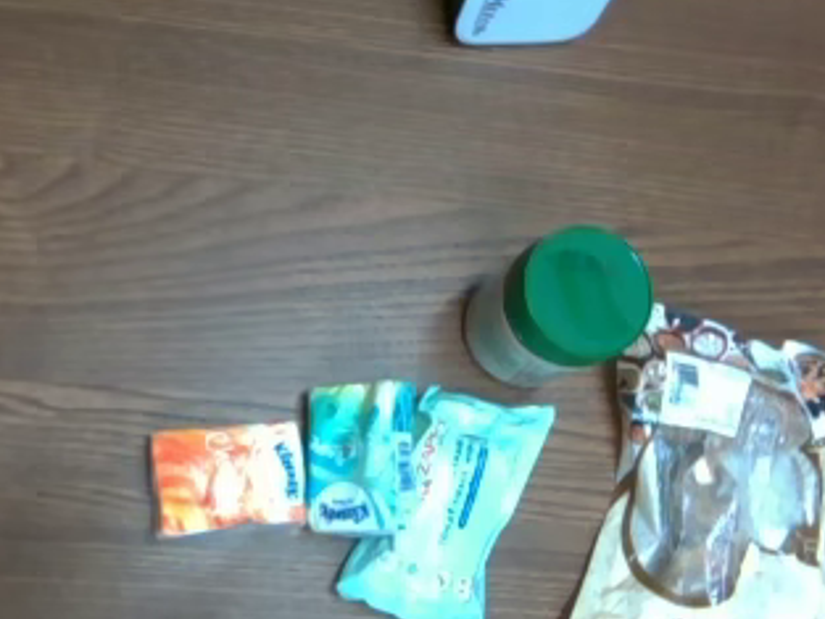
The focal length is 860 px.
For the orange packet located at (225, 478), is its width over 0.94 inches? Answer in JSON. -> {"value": true}
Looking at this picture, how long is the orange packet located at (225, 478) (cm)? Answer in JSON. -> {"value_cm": 7.2}
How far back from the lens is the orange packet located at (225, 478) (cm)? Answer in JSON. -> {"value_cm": 41.6}
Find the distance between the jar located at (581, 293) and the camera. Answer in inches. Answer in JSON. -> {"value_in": 15.9}
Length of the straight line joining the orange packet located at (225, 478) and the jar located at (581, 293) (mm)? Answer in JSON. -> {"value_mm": 191}
